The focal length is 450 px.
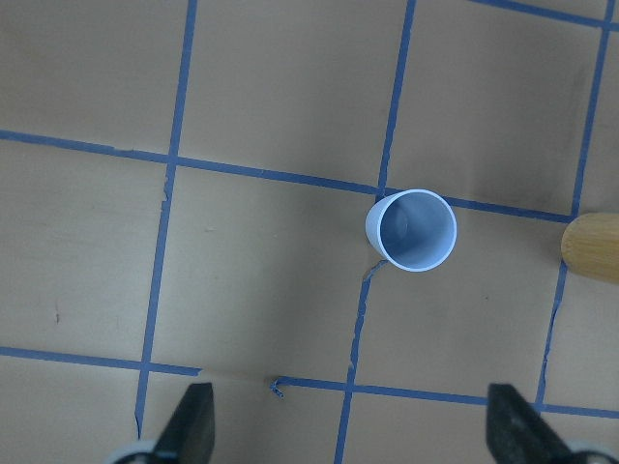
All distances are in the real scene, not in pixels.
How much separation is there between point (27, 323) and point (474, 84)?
62.1cm

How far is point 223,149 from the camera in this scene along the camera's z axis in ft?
1.822

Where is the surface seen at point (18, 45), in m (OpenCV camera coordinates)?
(-0.355, -0.228, 0.540)

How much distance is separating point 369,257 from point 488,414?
403 millimetres

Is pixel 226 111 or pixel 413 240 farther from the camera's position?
pixel 226 111

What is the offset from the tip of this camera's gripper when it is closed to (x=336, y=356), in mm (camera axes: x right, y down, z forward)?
(17, 92, 387)

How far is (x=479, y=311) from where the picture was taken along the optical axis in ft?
1.788

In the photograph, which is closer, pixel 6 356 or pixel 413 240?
pixel 413 240

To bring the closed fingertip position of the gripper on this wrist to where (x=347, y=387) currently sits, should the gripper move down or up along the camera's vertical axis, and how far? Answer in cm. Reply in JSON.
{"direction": "down", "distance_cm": 13.0}

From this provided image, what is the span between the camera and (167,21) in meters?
0.541

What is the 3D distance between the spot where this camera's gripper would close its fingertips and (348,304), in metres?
0.390

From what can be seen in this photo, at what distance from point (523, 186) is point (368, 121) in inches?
8.02

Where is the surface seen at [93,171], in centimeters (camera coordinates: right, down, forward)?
(-26.6, -7.6, 54.5)

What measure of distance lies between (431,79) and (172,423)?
0.524m

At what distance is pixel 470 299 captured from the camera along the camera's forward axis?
54.5cm

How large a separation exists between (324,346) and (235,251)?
0.159 metres

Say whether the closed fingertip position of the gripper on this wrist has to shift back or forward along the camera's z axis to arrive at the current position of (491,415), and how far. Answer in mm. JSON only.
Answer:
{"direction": "back", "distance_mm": 19}

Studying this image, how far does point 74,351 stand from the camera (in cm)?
54.9

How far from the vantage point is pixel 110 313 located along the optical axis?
1.806ft

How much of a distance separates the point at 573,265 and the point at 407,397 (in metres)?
0.253

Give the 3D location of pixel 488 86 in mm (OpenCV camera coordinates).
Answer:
(215, -180, 546)

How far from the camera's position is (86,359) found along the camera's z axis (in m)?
0.549

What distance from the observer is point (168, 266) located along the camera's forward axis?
55.7 centimetres

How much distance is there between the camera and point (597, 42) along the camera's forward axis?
54.4 centimetres
